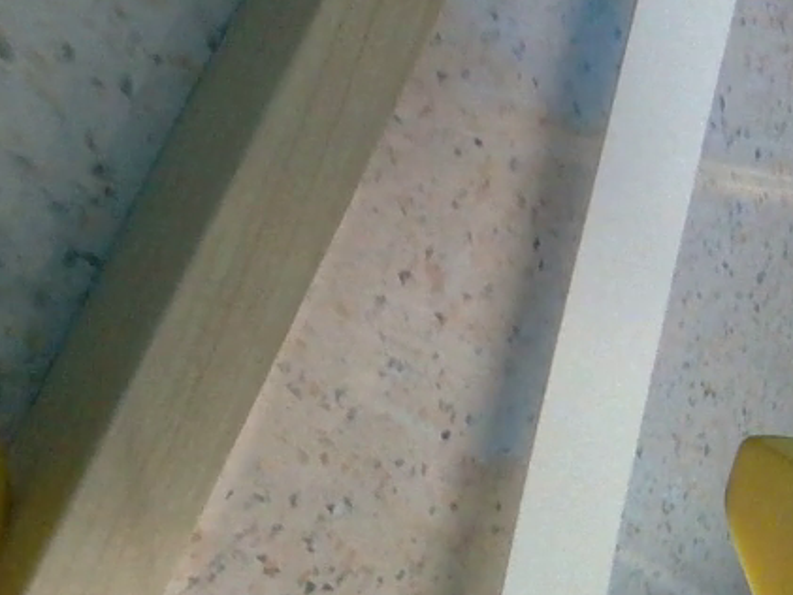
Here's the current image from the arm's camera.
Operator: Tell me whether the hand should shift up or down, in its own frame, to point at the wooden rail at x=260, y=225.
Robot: Shift up.
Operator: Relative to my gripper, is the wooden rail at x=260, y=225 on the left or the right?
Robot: The wooden rail at x=260, y=225? left.
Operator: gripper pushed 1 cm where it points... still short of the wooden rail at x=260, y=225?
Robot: yes
